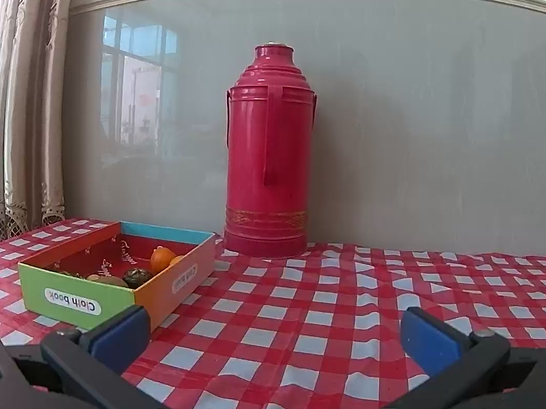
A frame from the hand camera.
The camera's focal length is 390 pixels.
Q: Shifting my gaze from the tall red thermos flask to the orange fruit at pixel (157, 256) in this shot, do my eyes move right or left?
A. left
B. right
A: A.
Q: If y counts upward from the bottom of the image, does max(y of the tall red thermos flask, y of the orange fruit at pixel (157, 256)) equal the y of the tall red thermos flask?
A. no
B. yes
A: B.
